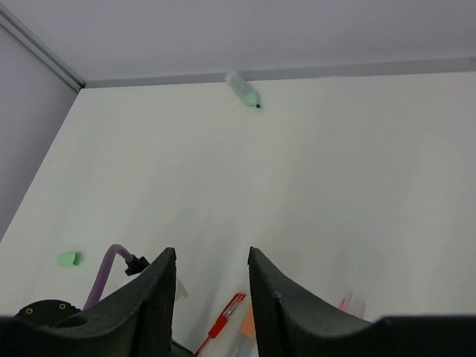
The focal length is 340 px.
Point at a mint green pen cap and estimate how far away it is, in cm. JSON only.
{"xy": [71, 259], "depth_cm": 56.5}
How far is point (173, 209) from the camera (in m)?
0.53
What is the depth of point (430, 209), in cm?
36.8
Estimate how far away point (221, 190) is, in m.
0.50
